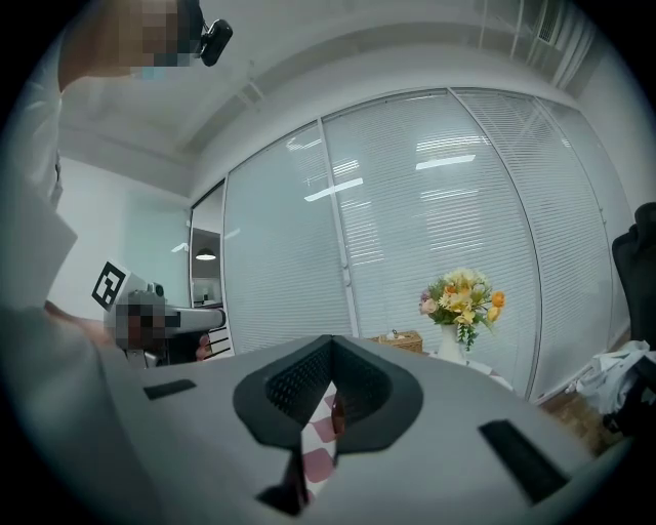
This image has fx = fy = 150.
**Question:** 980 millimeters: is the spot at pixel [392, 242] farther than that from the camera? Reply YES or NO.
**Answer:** NO.

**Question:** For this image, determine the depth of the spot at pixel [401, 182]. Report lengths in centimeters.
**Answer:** Roughly 74.2 centimeters.

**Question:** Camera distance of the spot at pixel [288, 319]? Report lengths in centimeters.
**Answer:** Roughly 93.1 centimeters.

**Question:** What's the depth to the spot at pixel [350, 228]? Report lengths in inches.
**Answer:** Roughly 32.6 inches.

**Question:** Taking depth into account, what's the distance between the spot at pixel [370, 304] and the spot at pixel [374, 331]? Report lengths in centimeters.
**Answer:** Roughly 14.7 centimeters.

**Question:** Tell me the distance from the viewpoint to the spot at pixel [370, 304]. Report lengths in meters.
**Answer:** Roughly 0.758 meters.

